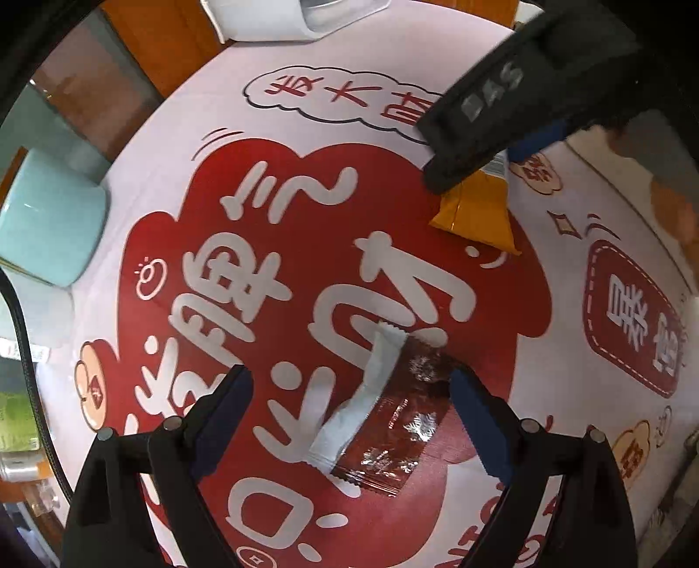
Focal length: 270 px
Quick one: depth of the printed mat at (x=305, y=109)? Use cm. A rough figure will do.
I'd estimate 17 cm.
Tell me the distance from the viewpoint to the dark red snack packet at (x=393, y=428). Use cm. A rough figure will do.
About 11 cm.
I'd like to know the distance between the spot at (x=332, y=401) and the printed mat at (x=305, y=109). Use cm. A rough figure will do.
20 cm or so.
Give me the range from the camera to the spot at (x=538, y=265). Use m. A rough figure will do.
I'd say 0.13 m.
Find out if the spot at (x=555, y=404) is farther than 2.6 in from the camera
yes
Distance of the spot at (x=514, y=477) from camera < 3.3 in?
yes
